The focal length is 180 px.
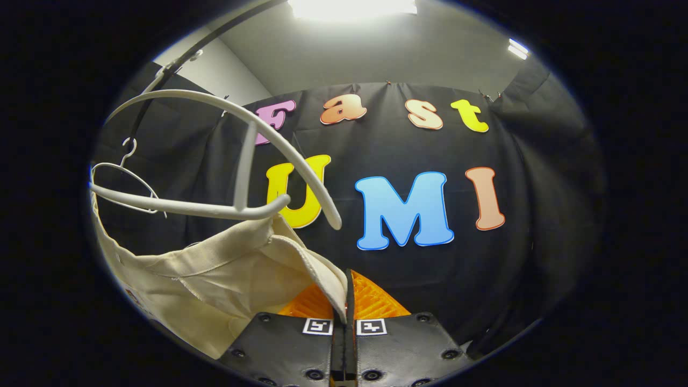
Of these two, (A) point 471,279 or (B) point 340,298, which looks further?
(A) point 471,279

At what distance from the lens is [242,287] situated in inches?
4.88

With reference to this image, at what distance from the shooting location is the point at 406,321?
6.0cm

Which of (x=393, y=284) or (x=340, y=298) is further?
(x=393, y=284)

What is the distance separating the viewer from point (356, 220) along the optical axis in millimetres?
588

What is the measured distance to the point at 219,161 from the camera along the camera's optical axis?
0.747 m

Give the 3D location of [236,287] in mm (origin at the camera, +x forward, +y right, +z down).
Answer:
(122, -106, 101)

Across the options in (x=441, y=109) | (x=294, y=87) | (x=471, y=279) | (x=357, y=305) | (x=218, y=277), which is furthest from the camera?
(x=294, y=87)

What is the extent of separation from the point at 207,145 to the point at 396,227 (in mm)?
1167

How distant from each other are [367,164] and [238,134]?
29.81 inches

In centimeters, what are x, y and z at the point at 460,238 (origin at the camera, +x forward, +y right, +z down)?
(50.5, 42.3, 16.9)

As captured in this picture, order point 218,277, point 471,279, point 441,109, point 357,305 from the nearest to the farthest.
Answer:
1. point 357,305
2. point 218,277
3. point 471,279
4. point 441,109

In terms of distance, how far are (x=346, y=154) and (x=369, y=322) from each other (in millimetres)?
654

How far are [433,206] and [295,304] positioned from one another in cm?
58.3

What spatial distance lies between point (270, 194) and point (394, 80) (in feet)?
7.668

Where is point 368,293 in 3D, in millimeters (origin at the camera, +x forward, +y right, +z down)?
(100, 16, 74)

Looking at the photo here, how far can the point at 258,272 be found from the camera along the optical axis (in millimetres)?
130

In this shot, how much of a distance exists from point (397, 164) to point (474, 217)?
0.388 metres

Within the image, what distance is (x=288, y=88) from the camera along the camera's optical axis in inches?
77.24

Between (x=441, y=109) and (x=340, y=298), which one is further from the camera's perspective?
(x=441, y=109)

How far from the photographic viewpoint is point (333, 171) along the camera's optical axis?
0.652 m

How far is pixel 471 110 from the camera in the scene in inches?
24.65

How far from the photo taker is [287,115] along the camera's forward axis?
30.71 inches
